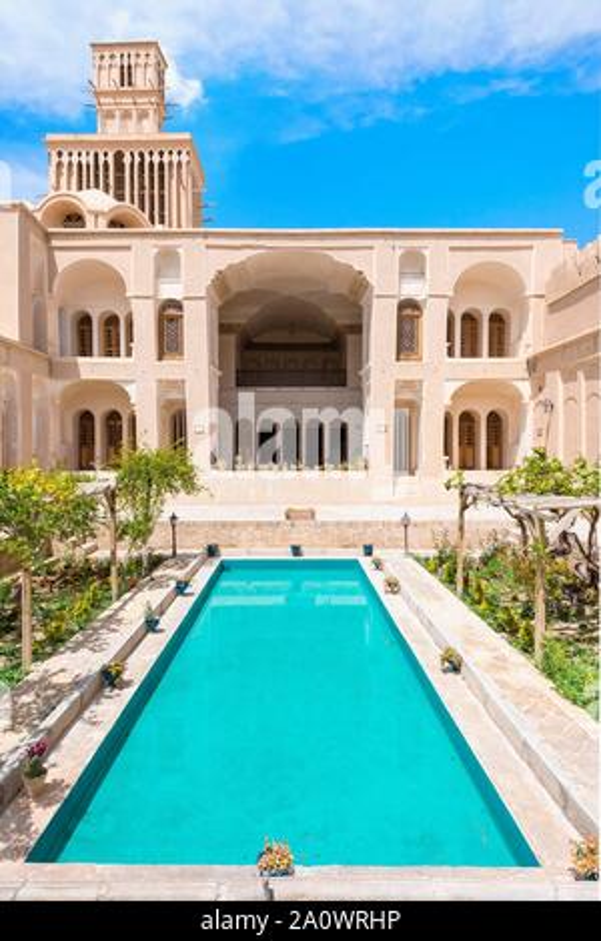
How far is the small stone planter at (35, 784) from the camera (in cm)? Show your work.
Edge pixels: (35, 776), (35, 799)
Real size ≈ 17.1 cm
Size in the image = 799 - 776 = 23 px
Focal length ≈ 600 px
Depth = focal length · real size / size in the image = 600 · 17.1 / 23 = 446.1 cm
